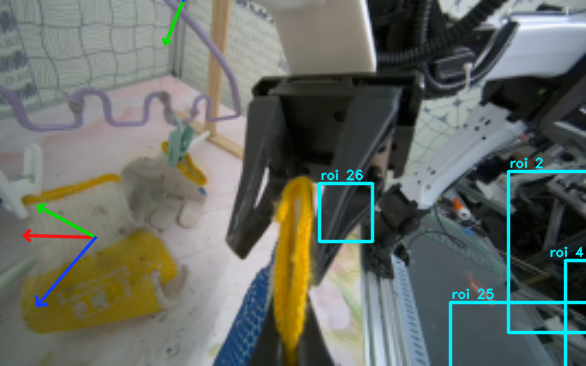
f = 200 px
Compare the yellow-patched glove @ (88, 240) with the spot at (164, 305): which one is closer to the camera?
That's the yellow-patched glove @ (88, 240).
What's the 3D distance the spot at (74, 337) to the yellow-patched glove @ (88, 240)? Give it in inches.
Close to 4.4 in.
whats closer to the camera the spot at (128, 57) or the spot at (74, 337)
the spot at (74, 337)
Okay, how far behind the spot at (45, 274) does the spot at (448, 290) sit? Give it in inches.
It's 13.0 in deeper.
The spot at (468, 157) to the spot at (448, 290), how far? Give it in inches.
My estimate is 13.7 in.
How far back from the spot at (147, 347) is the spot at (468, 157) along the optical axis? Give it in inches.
4.4 in behind.
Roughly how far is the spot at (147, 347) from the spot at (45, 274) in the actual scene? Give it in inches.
Looks like 5.1 in.
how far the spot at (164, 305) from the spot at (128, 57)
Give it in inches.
Around 24.5 in, point to point.
